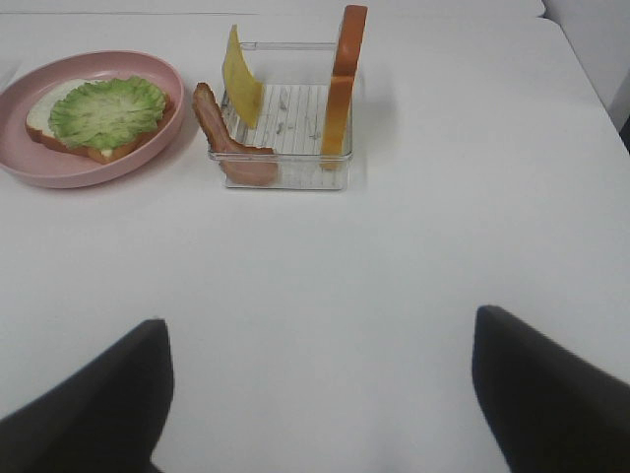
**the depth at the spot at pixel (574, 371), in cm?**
~8.5 cm.

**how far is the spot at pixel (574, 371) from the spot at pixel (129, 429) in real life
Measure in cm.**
~8.1 cm.

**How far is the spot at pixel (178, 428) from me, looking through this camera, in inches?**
~13.3 in.

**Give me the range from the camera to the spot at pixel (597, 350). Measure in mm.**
~369 mm.

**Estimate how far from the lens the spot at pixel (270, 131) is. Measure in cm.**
~53.3 cm.

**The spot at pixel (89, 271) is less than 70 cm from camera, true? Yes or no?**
Yes.

